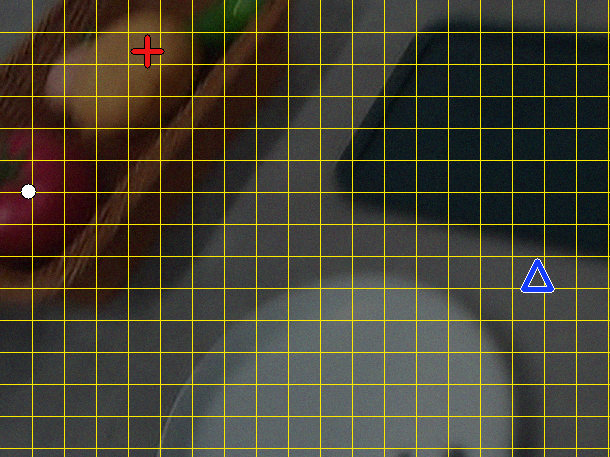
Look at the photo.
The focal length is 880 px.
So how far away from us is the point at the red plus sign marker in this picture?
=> roughly 23.6 inches
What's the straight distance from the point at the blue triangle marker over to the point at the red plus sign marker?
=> roughly 11.8 inches
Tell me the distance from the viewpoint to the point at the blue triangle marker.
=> roughly 18.1 inches
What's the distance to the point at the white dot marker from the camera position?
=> roughly 22.1 inches
